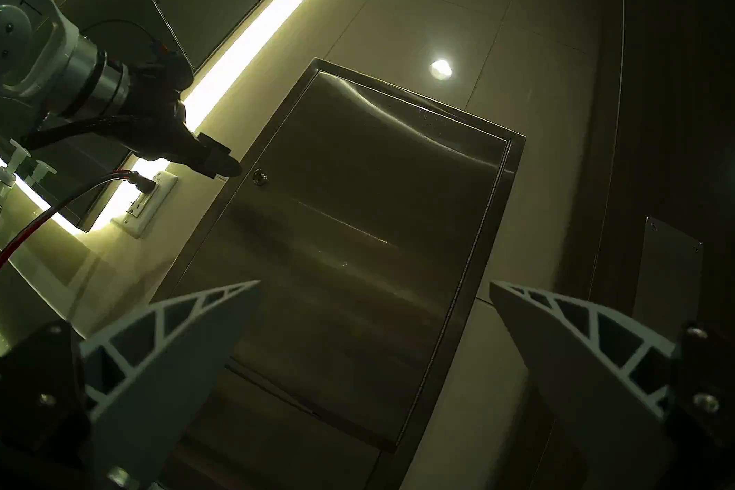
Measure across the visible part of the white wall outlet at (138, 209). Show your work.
True size ≈ 12.0 cm
Edges: (124, 230), (165, 171)
Size in pixels = √((165 − 124)² + (230 − 171)²) = 72 px
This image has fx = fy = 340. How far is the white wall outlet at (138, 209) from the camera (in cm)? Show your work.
Distance = focal length × true size ÷ size in pixels = 340 × 12.0 ÷ 72 = 56.7 cm
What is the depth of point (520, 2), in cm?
75.1
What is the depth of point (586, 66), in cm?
67.3
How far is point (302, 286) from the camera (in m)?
0.487
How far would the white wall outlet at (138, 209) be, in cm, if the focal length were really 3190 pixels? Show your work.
Distance = focal length × true size ÷ size in pixels = 3190 × 12.0 ÷ 72 = 531.7 cm
